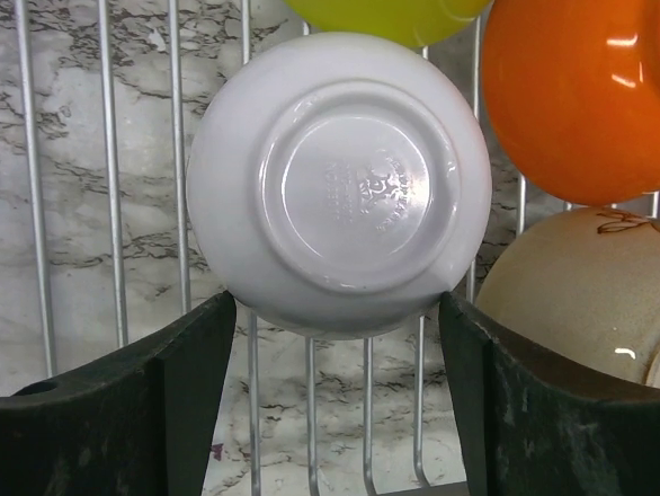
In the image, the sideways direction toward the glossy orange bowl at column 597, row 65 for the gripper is right.
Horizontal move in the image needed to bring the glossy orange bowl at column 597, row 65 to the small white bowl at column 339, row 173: left.
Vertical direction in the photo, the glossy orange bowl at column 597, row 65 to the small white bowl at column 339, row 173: down.
